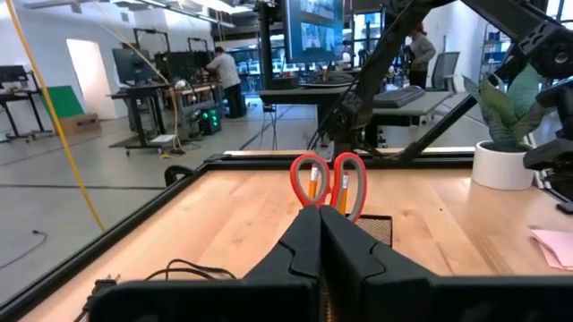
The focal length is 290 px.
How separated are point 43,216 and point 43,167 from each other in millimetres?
1856

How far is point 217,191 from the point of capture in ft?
2.116

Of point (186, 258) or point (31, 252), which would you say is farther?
point (31, 252)

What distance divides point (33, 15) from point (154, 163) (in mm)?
3489

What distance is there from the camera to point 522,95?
1.752ft

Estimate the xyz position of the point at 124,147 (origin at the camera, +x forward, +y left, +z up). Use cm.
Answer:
(429.9, 244.3, 25.5)

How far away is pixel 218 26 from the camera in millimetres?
5302

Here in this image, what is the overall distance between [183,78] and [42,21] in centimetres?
261.9

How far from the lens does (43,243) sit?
81.33 inches

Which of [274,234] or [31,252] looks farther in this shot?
[31,252]

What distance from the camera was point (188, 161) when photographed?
3390 mm

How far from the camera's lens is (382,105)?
43.23 inches

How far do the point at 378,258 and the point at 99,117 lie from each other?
6.419m

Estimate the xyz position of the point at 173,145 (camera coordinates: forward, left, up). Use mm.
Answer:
(4071, 1624, 266)

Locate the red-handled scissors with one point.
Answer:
[325,184]

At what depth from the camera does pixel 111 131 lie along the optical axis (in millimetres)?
5310

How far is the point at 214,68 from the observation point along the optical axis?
485.5 cm

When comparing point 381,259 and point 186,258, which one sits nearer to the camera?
point 381,259
